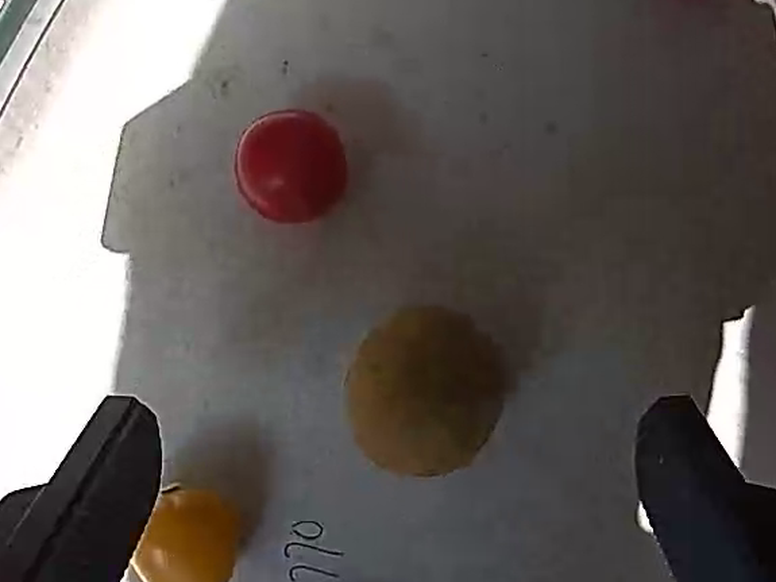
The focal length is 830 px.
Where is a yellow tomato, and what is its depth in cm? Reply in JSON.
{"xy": [189, 544], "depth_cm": 12.7}
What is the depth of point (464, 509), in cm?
13.9
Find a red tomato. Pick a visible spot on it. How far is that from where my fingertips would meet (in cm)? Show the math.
Where the fingertips would meet: pixel (395, 406), depth ≈ 13.1 cm
Red tomato: pixel (288, 166), depth ≈ 14.5 cm
Forward = object depth - fingertip depth = 14.5 - 13.1 = 1.4 cm
Right of the fingertips ≈ -1.9 cm
Down from the fingertips ≈ -3.9 cm
Distance = √(forward² + right² + down²) = √(1.4² + (-1.9)² + (-3.9)²) = 4.6 cm
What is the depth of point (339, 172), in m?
0.149
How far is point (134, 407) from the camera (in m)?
0.103
